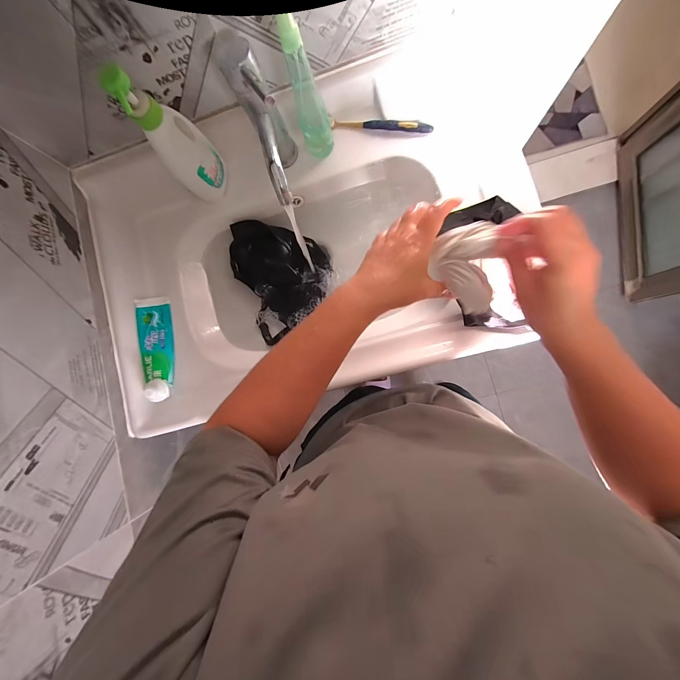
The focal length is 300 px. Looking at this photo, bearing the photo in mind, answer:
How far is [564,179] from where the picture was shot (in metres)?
1.29

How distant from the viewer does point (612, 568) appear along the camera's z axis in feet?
0.51

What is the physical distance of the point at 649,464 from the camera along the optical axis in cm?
26.3

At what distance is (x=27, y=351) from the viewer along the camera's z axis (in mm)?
381

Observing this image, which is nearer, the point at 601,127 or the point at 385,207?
the point at 385,207

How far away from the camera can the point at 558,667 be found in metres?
0.12

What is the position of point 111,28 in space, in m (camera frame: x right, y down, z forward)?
(-0.266, -0.363, 0.351)

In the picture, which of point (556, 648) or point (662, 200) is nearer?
point (556, 648)

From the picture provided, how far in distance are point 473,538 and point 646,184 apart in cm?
153.4

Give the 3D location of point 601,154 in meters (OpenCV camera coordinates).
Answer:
(1.069, -0.756, 1.230)

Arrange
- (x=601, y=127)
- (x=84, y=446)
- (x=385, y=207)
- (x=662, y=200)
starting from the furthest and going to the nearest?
(x=601, y=127), (x=662, y=200), (x=385, y=207), (x=84, y=446)

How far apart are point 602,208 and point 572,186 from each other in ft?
0.60

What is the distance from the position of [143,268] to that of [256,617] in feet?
1.86

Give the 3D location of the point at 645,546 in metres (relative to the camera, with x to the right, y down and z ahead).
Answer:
(0.165, 0.112, 0.163)

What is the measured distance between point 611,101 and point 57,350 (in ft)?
8.91

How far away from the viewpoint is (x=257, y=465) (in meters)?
0.26

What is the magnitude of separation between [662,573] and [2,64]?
747 mm

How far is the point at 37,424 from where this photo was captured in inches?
14.64

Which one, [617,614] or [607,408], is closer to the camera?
[617,614]

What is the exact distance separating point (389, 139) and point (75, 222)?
539 millimetres

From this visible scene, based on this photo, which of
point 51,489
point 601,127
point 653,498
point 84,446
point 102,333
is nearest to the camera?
point 653,498

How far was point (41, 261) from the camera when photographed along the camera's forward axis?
16.83 inches

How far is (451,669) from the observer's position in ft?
0.40
